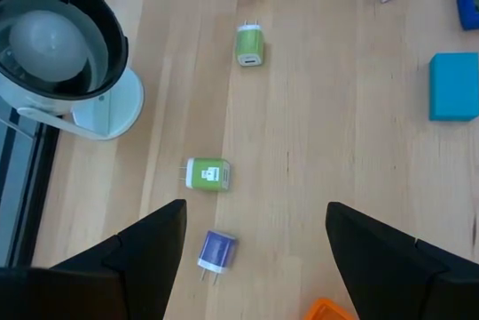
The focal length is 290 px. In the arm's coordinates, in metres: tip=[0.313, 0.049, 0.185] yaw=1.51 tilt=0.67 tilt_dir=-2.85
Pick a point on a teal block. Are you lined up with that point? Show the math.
Teal block: pixel (454, 85)
Spot straight below the gripper: (289, 231)
Error right in the image ~ 0.159 m
Error up in the image ~ 0.126 m
Image right, in the arm's axes = (cos(yaw), sin(yaw)) = (cos(1.51), sin(1.51)) = (0.061, 0.998)
Image up, in the arm's axes = (-sin(yaw), cos(yaw)) = (-0.998, 0.061)
Move = error right * image right + error up * image up = 0.159 * (0.061, 0.998) + 0.126 * (-0.998, 0.061) = (-0.116, 0.166) m
Goal = tip + move = (0.313, 0.049) + (-0.116, 0.166) = (0.197, 0.215) m
Length of the move = sqrt((-0.116)**2 + 0.166**2) = 0.203 m
Lined up (within 0.02 m)? 0.203 >= 0.02, so no
